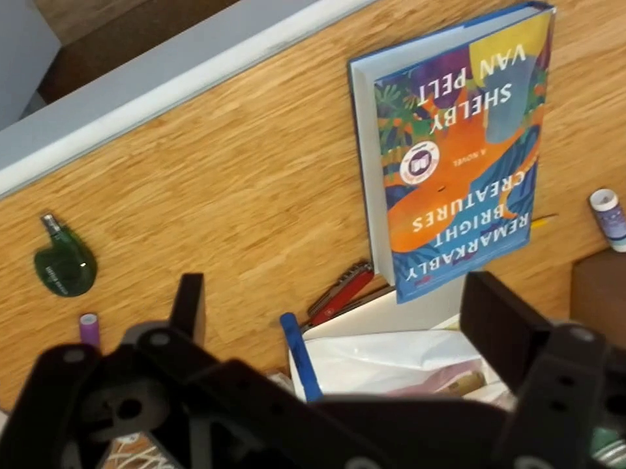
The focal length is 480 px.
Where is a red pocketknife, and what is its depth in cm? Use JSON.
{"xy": [342, 296], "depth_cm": 51.9}
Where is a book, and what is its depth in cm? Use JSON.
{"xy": [463, 163], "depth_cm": 41.6}
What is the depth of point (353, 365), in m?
0.60
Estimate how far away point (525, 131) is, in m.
0.42
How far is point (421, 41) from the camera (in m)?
0.38
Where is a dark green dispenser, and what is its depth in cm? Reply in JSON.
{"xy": [66, 264], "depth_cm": 43.1}
